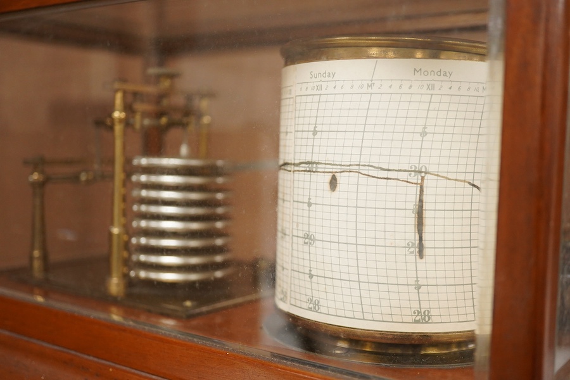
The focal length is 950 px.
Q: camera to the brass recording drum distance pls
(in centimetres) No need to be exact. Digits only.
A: 29
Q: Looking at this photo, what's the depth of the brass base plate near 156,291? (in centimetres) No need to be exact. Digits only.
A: 37
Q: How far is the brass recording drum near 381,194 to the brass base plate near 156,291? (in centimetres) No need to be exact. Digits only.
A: 12
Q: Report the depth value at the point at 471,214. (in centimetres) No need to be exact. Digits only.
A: 29
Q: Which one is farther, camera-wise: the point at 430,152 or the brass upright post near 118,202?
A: brass upright post near 118,202
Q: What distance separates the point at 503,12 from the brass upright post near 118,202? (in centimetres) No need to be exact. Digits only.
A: 18
